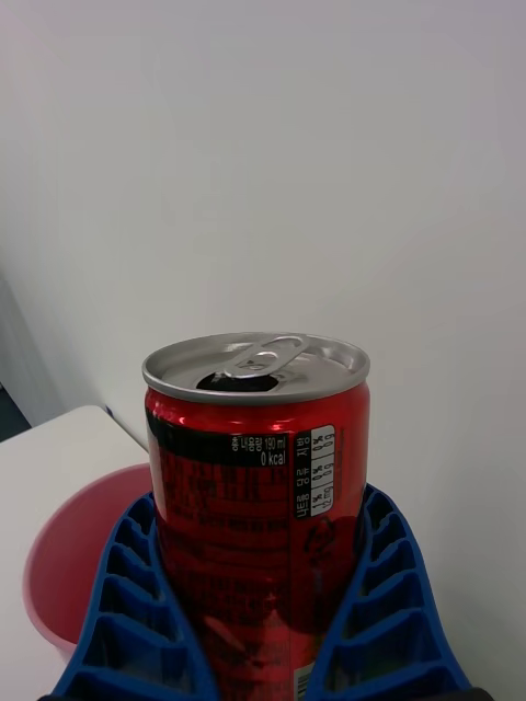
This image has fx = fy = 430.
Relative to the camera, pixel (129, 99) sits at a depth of 43.4 cm.
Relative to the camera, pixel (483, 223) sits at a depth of 23.2 cm.
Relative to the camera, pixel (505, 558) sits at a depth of 30.8 cm.
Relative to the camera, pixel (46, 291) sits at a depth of 89.7 cm.
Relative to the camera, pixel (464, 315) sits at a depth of 26.0 cm.
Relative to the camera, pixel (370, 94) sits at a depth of 25.1 cm.
